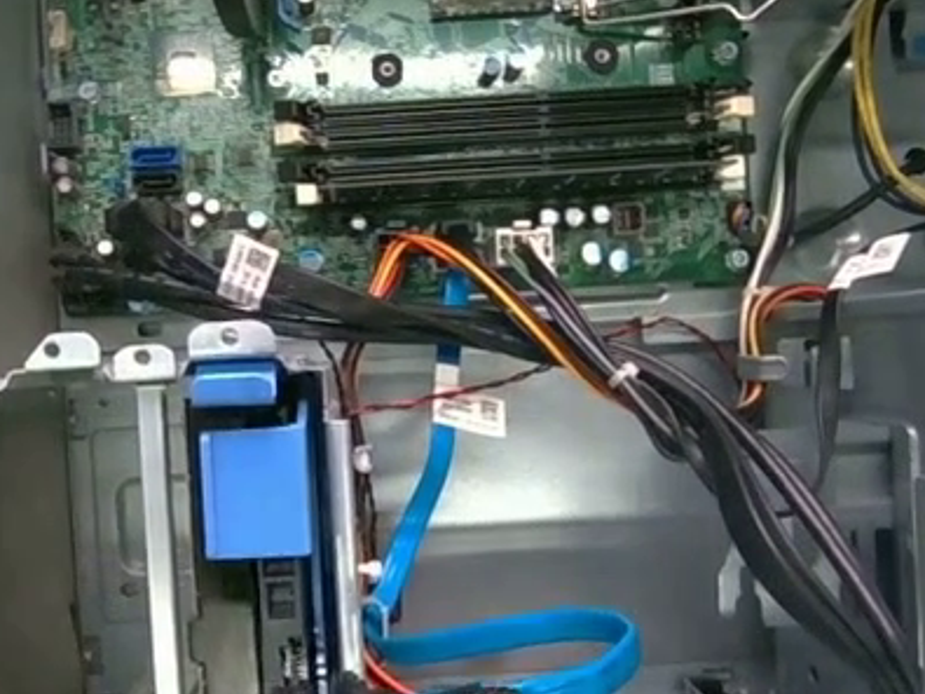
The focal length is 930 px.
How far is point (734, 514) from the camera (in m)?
0.234
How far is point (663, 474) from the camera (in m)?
0.345
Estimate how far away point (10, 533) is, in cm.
27.3
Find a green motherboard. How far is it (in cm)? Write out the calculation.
Pixel: (394, 73)
Endpoints: (45, 43), (743, 43)
Size in pixels = 743 - 45 = 698 px
Actual size ≈ 24.6 cm
Depth = focal length * actual size / size in pixels = 930 * 24.6 / 698 = 32.8 cm
